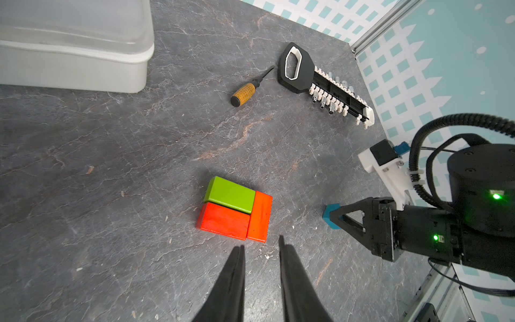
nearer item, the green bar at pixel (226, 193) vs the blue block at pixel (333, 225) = green bar
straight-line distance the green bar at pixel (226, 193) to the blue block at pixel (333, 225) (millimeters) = 223
